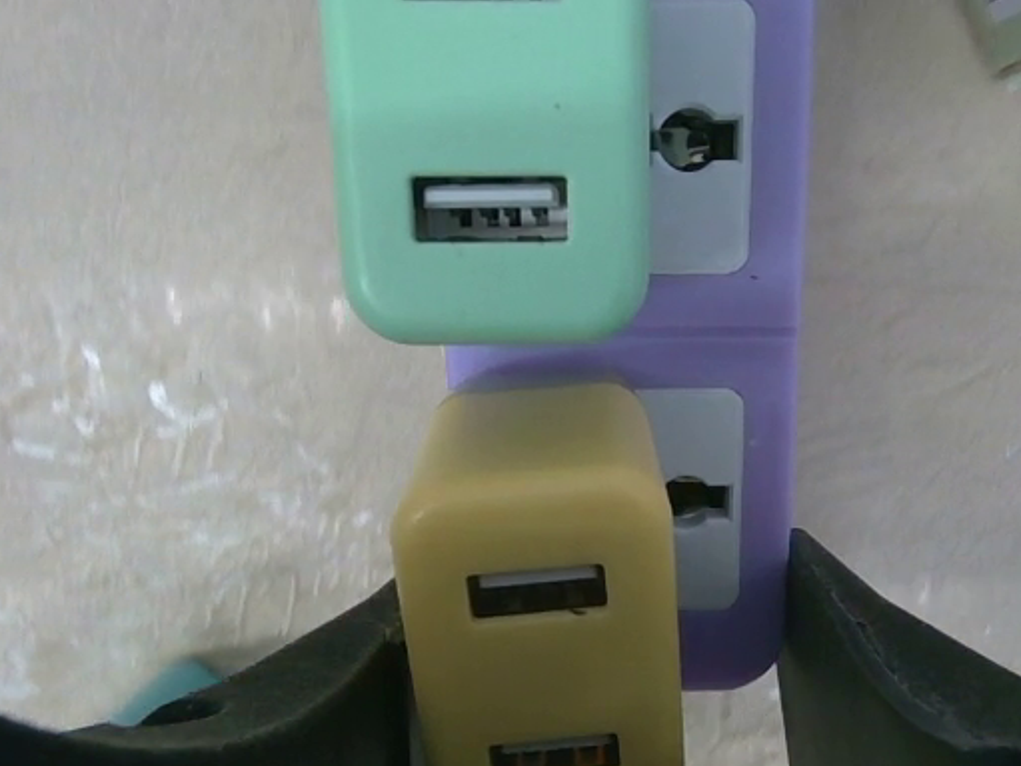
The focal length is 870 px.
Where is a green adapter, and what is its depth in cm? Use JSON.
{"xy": [488, 59], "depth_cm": 7.9}
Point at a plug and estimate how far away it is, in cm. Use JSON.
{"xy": [536, 519], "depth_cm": 8.7}
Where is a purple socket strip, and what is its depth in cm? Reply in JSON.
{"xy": [712, 335], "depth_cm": 11.2}
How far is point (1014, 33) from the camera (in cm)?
13.5
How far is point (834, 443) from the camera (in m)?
0.155
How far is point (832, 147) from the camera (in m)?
0.141
